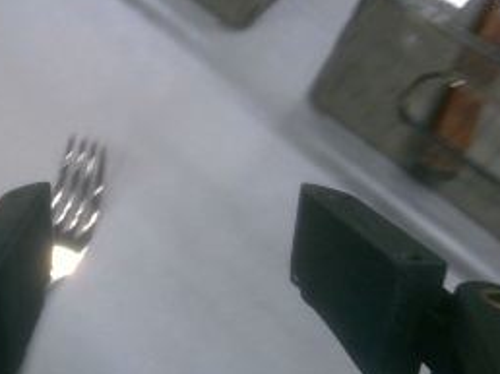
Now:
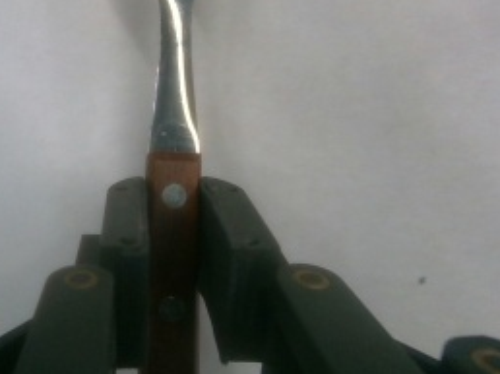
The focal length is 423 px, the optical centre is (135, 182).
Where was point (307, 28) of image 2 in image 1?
[112, 233]
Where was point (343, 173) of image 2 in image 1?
[157, 330]
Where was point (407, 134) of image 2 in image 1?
[195, 291]
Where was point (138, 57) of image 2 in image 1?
hidden
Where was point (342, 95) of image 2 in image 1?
[144, 274]
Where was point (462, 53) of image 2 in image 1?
[218, 226]
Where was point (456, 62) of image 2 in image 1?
[216, 234]
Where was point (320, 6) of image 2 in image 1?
[119, 216]
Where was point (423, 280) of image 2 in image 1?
out of view
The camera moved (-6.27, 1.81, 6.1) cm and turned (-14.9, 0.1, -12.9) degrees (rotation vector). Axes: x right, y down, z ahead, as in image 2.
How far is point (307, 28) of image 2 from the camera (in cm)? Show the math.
In image 1: (112, 233)
Lens distortion: small
Without the rotation = (112, 233) rotated by (14.9, -0.1, 12.9) degrees = (113, 117)
Disparity in x = 113 - 307 = -194 px
Pixels from centre = 113 - 135 = -22 px
Depth = (focal length × move right - pixels from centre × move ahead) / disparity = (423 × (-6.27) - (-22) × 6.1) / (-194) = (-2652.21 - (-134.2)) / (-194) = -2518.01 / (-194) = 13.0 cm
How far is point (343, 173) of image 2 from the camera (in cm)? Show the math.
In image 1: (157, 330)
Lens distortion: small
Without the rotation = (157, 330) rotated by (14.9, -0.1, 12.9) degrees = (135, 216)
Disparity in x = 135 - 343 = -208 px
Pixels from centre = 135 - 135 = 0 px
Depth = (focal length × move right - pixels from centre × move ahead) / disparity = (423 × (-6.27) - 0 × 6.1) / (-208) = (-2652.21 - 0) / (-208) = -2652.21 / (-208) = 12.8 cm
